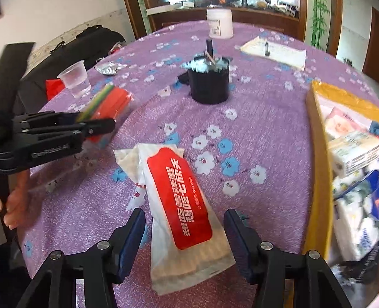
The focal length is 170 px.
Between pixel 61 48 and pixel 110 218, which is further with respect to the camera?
pixel 61 48

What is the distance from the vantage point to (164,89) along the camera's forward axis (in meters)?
0.27

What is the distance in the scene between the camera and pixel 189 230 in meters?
0.12

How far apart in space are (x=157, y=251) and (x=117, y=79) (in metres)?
0.38

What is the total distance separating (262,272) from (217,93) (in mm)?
215

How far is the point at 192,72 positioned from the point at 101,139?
0.14 meters

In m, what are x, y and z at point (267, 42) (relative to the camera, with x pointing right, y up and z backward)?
(0.250, 0.358, -0.421)

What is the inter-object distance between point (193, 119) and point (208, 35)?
1.588 ft

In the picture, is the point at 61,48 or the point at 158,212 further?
the point at 61,48

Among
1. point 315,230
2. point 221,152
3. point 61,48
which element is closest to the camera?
point 315,230

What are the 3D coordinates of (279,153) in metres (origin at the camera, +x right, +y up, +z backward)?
(0.099, 0.002, -0.171)

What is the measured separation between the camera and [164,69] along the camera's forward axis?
0.34 meters

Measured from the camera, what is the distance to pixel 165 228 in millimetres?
121

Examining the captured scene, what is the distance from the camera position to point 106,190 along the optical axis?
0.16m

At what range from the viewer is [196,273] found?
4.19 inches

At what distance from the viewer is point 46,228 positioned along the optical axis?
13.0cm

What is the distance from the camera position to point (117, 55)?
48.0 cm

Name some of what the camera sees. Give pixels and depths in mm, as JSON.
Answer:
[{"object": "yellow box", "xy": [317, 153], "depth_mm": 143}, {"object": "red label", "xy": [179, 208], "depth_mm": 129}]
